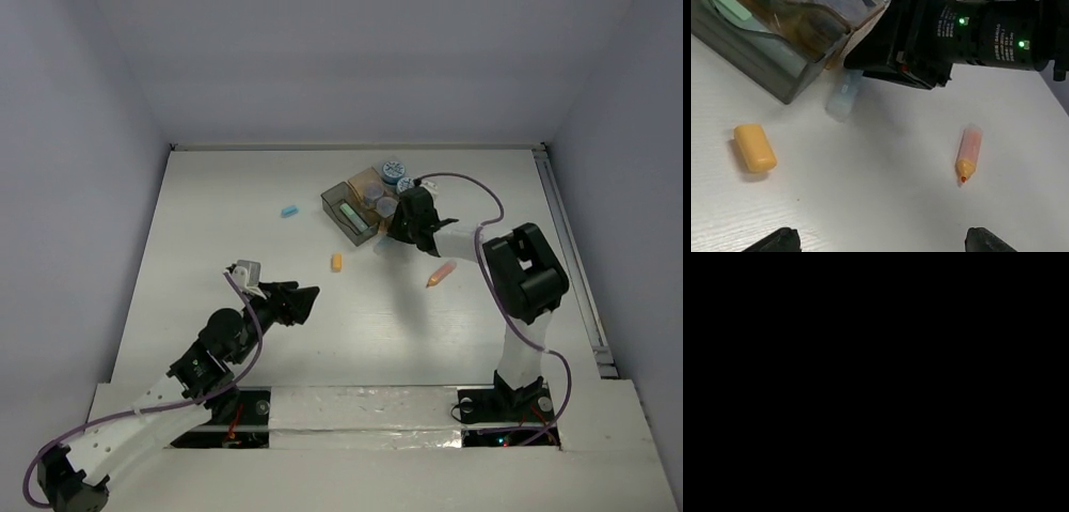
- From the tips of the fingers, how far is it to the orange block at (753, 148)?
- 217 mm
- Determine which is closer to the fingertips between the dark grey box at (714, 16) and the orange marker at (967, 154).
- The dark grey box
